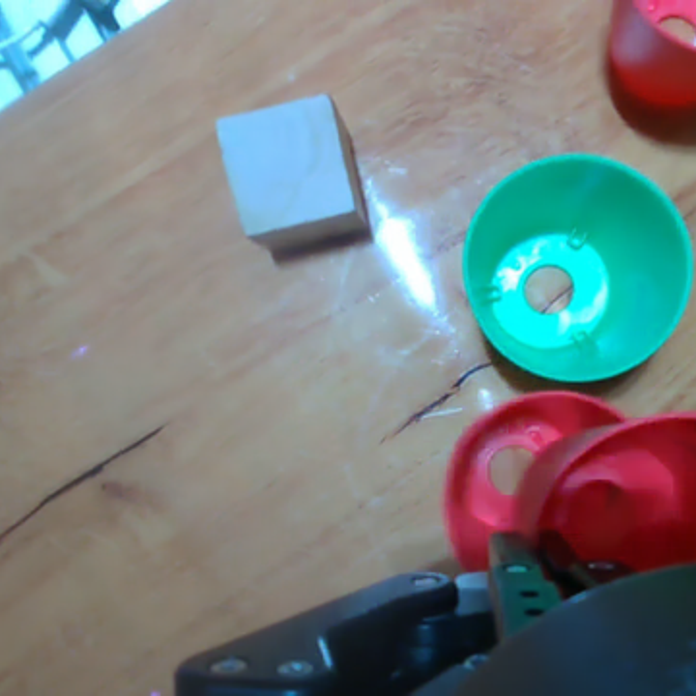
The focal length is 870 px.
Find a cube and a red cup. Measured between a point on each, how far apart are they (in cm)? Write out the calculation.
Cube: pixel (285, 144), depth ≈ 34.5 cm
Red cup: pixel (671, 70), depth ≈ 32.8 cm
Gap in the image plane ≈ 14.8 cm
Depth gap = 34.5 - 32.8 = 1.7 cm
Distance = √(gap in the image plane² + depth gap²) = √(14.8² + 1.7²) = 14.9 cm
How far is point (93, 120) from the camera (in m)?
0.407
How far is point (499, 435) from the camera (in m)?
0.377
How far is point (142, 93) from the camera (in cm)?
40.5
